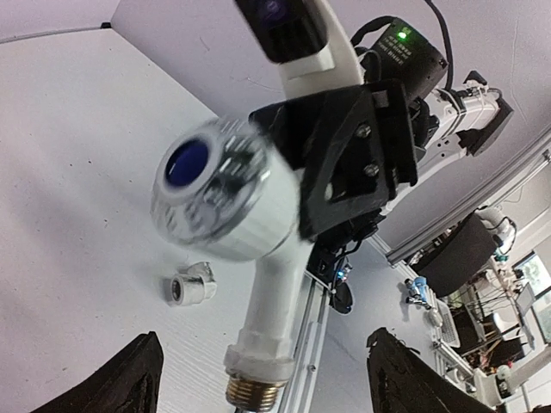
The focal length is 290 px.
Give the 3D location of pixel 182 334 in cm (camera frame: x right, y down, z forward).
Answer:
(-10.0, 15.6, 31.2)

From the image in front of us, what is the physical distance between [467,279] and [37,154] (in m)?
1.858

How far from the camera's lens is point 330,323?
0.464 metres

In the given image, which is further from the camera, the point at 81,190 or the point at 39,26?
the point at 39,26

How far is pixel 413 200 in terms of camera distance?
27.04 inches

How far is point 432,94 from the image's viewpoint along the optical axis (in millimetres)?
296

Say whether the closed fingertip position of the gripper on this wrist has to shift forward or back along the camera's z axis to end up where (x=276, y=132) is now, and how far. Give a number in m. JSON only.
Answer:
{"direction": "forward", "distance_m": 0.057}

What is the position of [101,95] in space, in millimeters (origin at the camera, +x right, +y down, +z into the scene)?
(-309, -197, 458)

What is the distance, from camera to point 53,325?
21.9 cm

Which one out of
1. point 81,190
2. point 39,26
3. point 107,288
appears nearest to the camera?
point 107,288

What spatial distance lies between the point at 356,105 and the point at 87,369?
31.5cm

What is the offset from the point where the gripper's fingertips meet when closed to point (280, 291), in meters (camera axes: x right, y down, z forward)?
(0.004, -0.020, 0.008)

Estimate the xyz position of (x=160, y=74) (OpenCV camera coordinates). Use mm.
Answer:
(-262, -309, 635)

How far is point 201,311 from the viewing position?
0.348 meters

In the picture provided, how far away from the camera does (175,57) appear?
0.662m

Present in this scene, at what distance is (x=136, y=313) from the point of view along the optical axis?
291 millimetres

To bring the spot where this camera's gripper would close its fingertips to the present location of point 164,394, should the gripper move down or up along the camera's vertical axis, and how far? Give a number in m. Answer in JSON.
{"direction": "down", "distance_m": 0.152}

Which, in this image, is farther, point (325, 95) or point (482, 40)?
point (482, 40)

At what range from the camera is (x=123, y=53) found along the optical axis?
0.586 metres

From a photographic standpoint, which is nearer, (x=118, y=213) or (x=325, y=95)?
(x=325, y=95)

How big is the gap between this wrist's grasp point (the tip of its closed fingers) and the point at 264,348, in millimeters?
5

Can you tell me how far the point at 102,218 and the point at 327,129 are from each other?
1.049ft

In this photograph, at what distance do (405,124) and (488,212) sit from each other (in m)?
2.072

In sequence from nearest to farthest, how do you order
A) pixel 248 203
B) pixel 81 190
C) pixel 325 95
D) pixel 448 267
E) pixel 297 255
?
pixel 248 203
pixel 297 255
pixel 325 95
pixel 81 190
pixel 448 267

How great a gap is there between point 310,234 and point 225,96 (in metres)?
0.646

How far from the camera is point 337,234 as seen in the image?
55.0 centimetres

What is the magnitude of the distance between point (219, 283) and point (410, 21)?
24.59 inches
